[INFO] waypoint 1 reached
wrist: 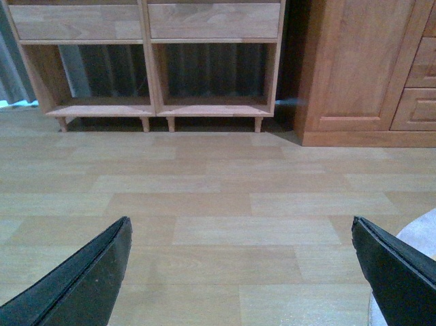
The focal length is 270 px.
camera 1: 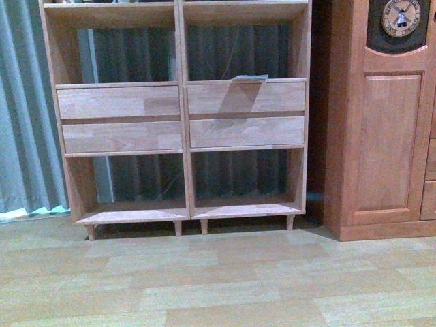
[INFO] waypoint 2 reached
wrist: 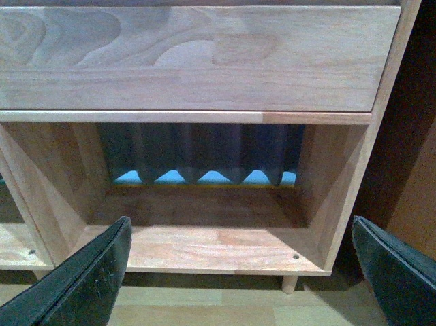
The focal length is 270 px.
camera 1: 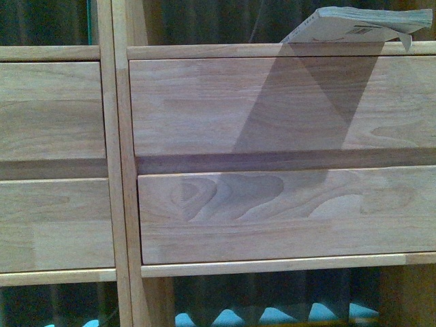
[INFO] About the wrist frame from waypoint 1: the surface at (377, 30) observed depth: 105.3 cm
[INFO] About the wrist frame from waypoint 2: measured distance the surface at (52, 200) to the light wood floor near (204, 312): 42.4 cm
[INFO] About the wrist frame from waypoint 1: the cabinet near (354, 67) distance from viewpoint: 112.2 cm
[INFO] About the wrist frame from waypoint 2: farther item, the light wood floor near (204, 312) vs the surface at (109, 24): the light wood floor near (204, 312)
